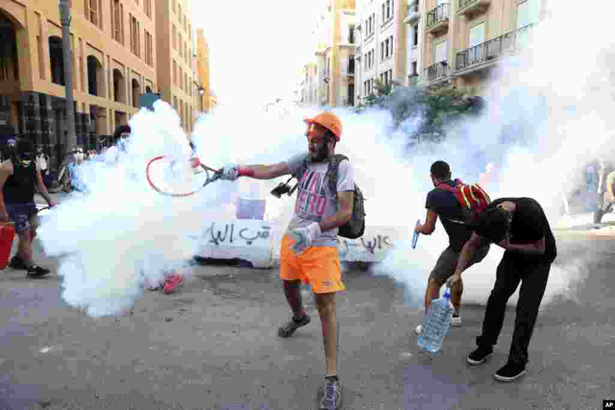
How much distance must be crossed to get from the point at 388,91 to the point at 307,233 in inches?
482

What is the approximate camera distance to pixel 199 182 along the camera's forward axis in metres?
4.70

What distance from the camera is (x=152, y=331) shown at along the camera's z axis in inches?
155

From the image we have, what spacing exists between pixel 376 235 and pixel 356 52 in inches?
1517

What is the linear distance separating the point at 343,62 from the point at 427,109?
43.3 meters

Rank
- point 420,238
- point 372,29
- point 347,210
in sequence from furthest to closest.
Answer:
point 372,29
point 420,238
point 347,210

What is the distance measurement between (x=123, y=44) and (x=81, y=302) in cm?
2242

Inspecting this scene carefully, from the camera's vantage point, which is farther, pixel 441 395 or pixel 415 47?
pixel 415 47

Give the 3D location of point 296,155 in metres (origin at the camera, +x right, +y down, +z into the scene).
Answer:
(-0.08, -0.35, 3.31)

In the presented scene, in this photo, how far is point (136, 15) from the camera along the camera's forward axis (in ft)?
85.3

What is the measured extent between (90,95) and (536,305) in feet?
63.3

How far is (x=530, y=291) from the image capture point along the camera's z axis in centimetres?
315

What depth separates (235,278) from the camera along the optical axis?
18.8ft

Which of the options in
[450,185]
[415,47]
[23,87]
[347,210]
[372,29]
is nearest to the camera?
[347,210]

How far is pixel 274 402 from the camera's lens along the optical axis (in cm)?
286

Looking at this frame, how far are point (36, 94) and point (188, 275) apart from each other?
11.8 metres

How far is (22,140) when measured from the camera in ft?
21.6

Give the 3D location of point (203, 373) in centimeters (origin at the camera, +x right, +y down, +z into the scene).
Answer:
(-73, 117, 321)

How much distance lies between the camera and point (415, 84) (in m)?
24.9

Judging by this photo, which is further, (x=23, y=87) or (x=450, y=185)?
(x=23, y=87)

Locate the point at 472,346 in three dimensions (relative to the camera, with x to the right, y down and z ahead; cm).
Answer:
(135, 115, 375)

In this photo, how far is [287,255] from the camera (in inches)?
128

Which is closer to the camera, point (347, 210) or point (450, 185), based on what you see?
point (347, 210)
